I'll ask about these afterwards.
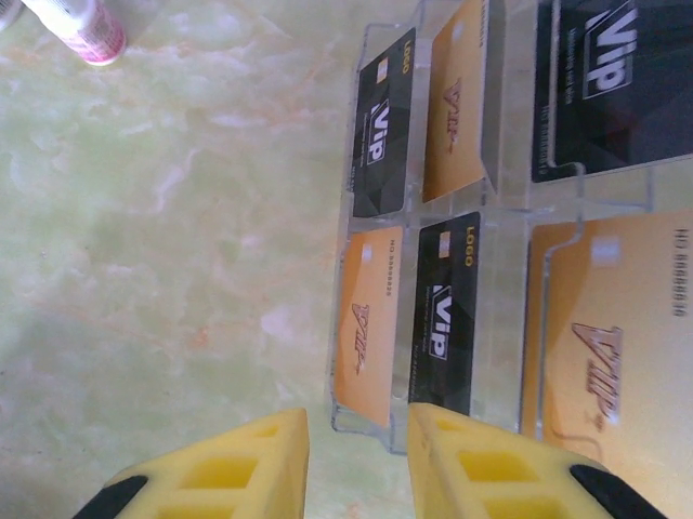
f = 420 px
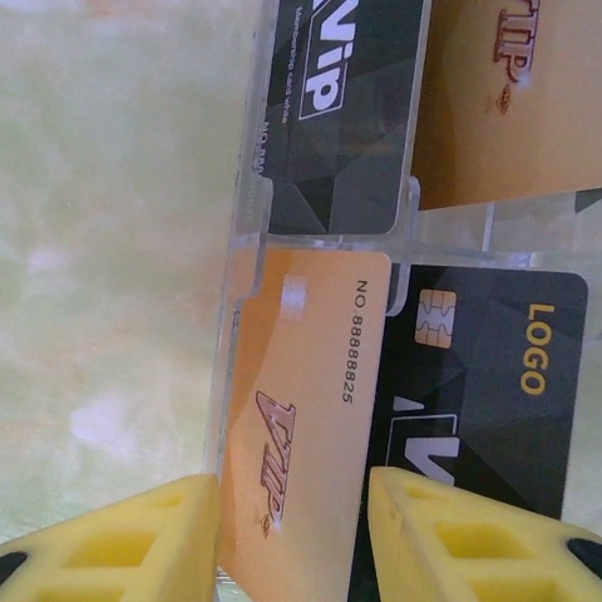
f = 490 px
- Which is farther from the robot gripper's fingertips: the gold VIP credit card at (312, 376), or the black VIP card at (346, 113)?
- The black VIP card
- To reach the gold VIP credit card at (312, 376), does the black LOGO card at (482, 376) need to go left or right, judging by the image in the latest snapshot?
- Left
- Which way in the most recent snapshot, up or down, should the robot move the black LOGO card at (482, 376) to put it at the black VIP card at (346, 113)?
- Up
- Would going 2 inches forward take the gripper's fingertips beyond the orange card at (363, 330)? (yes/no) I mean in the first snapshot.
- No
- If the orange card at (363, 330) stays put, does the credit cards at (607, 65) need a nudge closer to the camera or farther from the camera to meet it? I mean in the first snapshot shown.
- Farther
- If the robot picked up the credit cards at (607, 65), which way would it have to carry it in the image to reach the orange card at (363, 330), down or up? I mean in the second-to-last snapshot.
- Down
